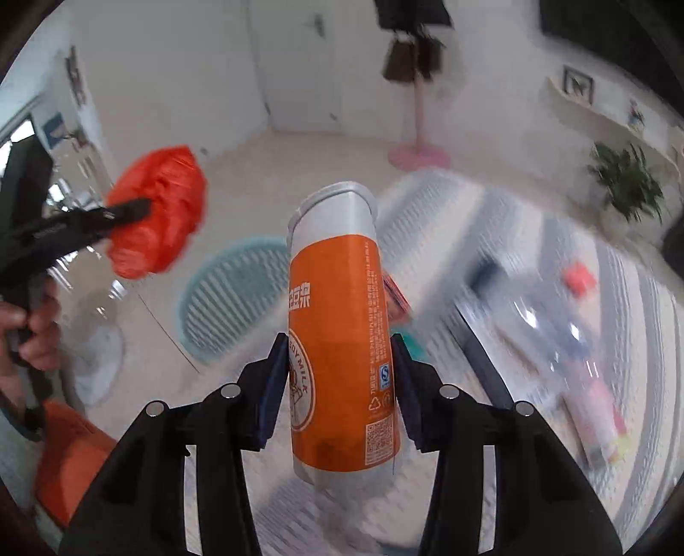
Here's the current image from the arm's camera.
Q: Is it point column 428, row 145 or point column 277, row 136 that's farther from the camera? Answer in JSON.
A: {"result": "point column 277, row 136"}
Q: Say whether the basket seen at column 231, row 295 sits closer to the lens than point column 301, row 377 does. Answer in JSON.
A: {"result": false}
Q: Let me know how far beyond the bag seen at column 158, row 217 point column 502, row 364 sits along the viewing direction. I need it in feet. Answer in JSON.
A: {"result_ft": 0.1}
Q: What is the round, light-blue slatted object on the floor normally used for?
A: It is normally used for holding things such as laundry or rubbish.
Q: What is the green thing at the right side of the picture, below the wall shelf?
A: It is a leafy potted plant.
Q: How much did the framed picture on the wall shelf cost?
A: The photo doesn't show its price, so I can't tell.
